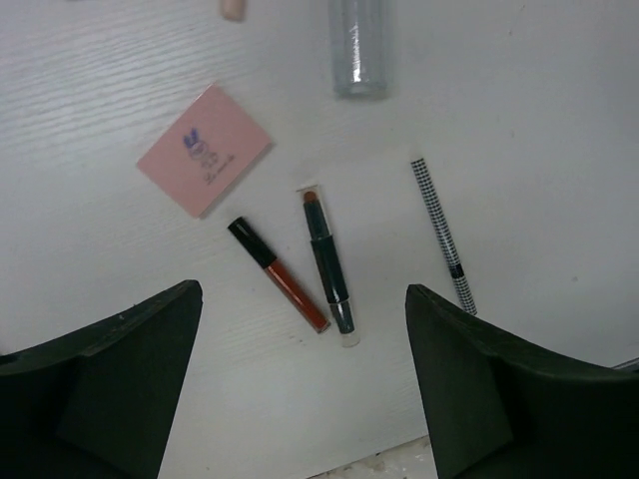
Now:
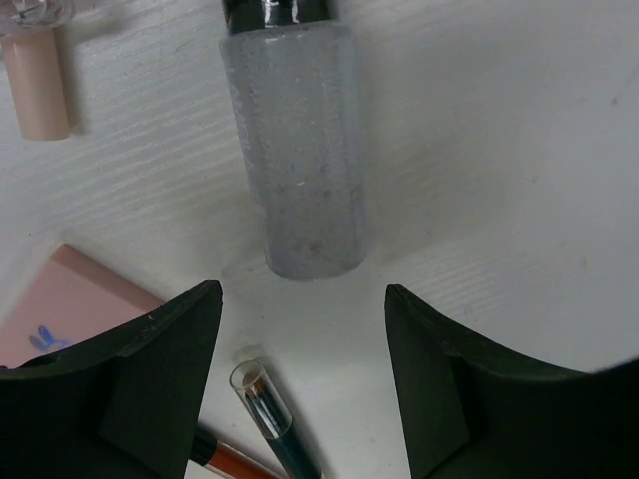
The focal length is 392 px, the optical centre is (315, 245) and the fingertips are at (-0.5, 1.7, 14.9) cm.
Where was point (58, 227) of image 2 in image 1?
[214, 76]
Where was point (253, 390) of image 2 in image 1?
[309, 197]
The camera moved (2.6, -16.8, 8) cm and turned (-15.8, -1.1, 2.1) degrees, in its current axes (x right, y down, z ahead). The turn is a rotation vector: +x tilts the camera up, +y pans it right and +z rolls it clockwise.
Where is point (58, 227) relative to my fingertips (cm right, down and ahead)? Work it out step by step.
Match in image 1: (214, 76)
Lens distortion: small
With the camera's turn undone = (214, 76) rotated by (15.8, 1.1, -2.1) degrees = (195, -68)
Shift in y = -68 - 227 = -295 px
Pixels from centre = -68 - 245 = -313 px
Depth = (focal length * move down - pixels from centre * move ahead) / shift = (392 * (-16.8) - (-313) * 8) / (-295) = (-6585.6 - (-2504)) / (-295) = -4081.6 / (-295) = 13.8 cm
Right of the camera ≈ -9.2 cm
Down from the camera ≈ -0.7 cm
From the fingertips = (right, down, depth) - fingertips = (-9.2, -0.7, 13.8) - (-0.5, 1.7, 14.9) = (-8.7, -2.4, -1.1) cm
Between the fingers? no
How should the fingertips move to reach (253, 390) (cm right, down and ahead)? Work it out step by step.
Match in image 1: (309, 197)
Lens distortion: small
With the camera's turn undone = (309, 197) rotated by (15.8, 1.1, -2.1) degrees = (312, 81)
Shift in y = 81 - 390 = -309 px
Pixels from centre = 81 - 245 = -164 px
Depth = (focal length * move down - pixels from centre * move ahead) / shift = (392 * (-16.8) - (-164) * 8) / (-309) = (-6585.6 - (-1312)) / (-309) = -5273.6 / (-309) = 17.1 cm
Right of the camera = (x - centre x) * depth / focal length = (253 - 315) * 17.1 / 392 = -2.7 cm
Down from the camera = (y - centre y) * depth / focal length = (390 - 245) * 17.1 / 392 = 6.3 cm
From the fingertips = (right, down, depth) - fingertips = (-2.7, 6.3, 17.1) - (-0.5, 1.7, 14.9) = (-2.2, 4.6, 2.2) cm
Between the fingers? no
